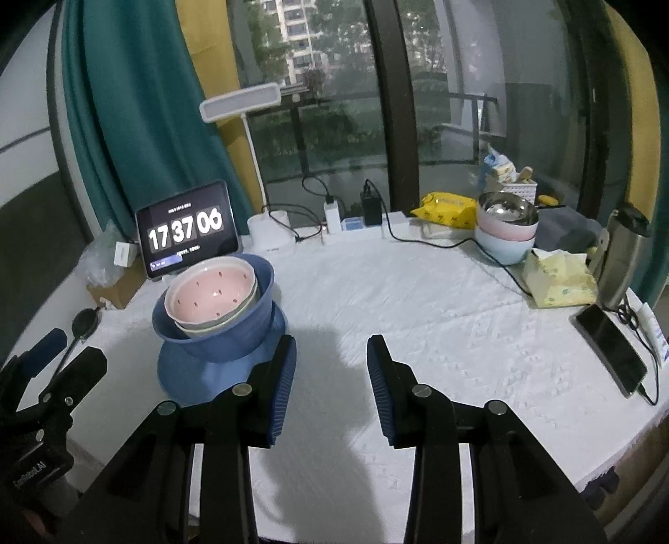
How far would I have to move to get from the steel bowl at pixel (507, 227) to the yellow packet at pixel (450, 209) in a straight line, in millimeters? Just the number.
Answer:
167
How far does the yellow packet at pixel (450, 209) lie from the point of view of this shot, in millimeters? Just the number.
Answer:
478
From the camera, how far is point (341, 122), in millimeters? Just the number.
Answer:
593
How far off is the steel bowl at pixel (507, 227) from whoever took this picture, in millimeters? Just the number.
Answer:
325
Find the distance between point (139, 289) and the camera. I need it in millimeters. Just the number.
Answer:
505
Of point (463, 93) and point (257, 348), which lies nearer to the camera?
Answer:
point (257, 348)
Measure how much further back point (311, 163) is relative to point (206, 322). I need it in millimeters. Just the number.
Answer:
418
